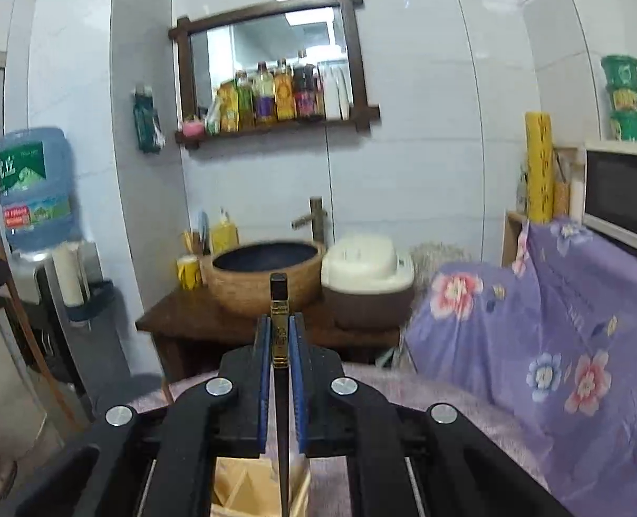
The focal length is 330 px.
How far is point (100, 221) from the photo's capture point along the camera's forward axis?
88.0cm

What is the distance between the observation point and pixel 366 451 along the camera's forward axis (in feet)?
0.189

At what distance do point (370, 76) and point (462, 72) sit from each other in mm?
360

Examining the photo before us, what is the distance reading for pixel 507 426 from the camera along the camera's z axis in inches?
16.99

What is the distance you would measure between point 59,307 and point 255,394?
100.2 centimetres

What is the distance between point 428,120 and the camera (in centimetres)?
105.9

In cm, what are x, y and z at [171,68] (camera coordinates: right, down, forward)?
(-58.3, -78.0, 106.1)

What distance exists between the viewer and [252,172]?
1192mm

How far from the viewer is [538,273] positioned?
85.1cm

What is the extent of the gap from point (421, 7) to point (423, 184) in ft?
2.312

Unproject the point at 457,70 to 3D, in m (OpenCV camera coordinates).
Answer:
(0.545, -0.683, 0.981)

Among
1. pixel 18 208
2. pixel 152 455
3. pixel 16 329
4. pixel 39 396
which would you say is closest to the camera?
pixel 152 455

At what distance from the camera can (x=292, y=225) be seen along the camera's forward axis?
1092mm

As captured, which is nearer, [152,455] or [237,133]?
[152,455]

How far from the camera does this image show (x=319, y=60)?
101.2 centimetres

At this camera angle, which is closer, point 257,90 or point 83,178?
point 83,178

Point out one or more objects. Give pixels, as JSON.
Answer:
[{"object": "woven basin", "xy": [265, 278]}, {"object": "black chopstick", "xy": [281, 407]}]

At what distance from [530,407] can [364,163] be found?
97.3 cm
